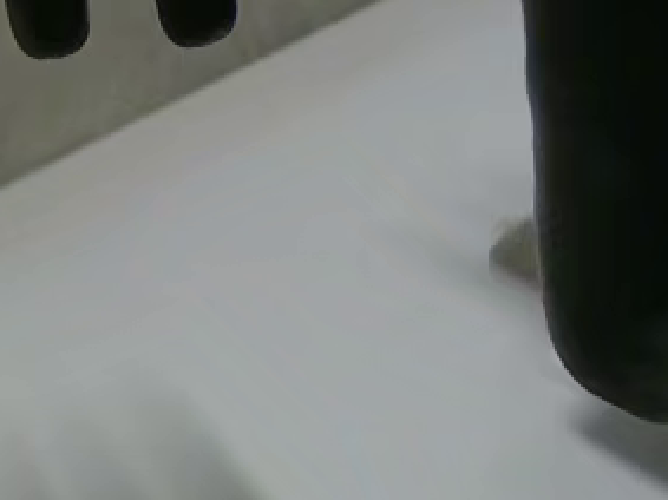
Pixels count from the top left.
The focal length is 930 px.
Who's farther from the camera here, point (308, 333) or point (105, 147)?

point (105, 147)

What's the straight distance from point (334, 34) over to point (308, 333)? Answer in centimeters.

42.1

What depth would a depth sensor at the camera report for point (105, 241)? Answer in centimeters.

48.5

Who's closer to the camera, point (36, 251) or point (352, 484)?

point (352, 484)

Figure out whether point (149, 307) or point (334, 34) is nearer the camera.

point (149, 307)

how far away is point (352, 484) from point (105, 241)
Answer in centimeters.

27.0

